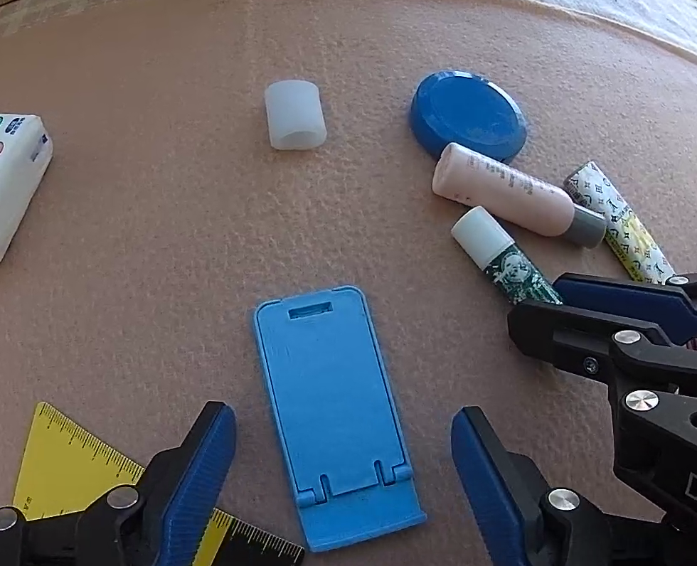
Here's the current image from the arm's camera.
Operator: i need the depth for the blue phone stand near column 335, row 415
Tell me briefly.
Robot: 12.5 cm or so.
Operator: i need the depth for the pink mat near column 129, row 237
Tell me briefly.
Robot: 14.0 cm or so.
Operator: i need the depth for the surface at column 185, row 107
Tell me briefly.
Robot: 16.3 cm or so.
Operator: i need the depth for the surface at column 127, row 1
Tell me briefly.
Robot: 18.8 cm or so.
